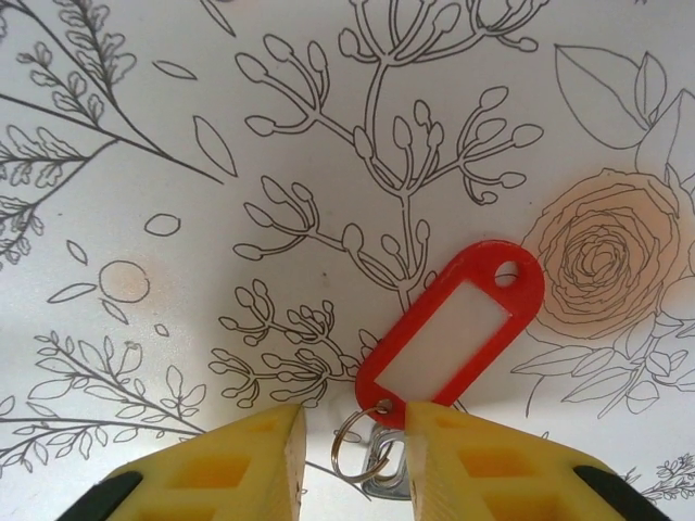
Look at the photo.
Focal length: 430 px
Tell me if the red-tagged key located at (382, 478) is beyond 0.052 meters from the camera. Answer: yes
